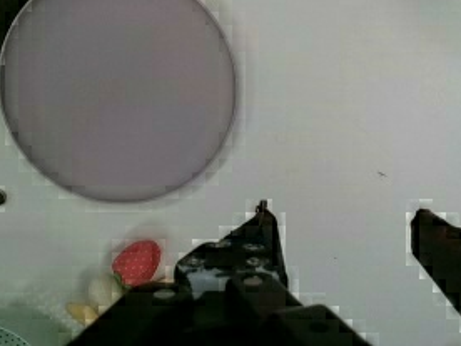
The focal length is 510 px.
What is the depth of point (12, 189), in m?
0.495
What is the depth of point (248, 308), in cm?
10.0
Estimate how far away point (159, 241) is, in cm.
49.4
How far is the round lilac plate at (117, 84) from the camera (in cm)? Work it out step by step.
True span ~ 21.7 cm
Edge pixels: (0, 84), (236, 84)
Apparent span = 236 - 0 = 236 px
Distance from the camera = focal length * true span / apparent span = 510 * 21.7 / 236 = 46.9 cm
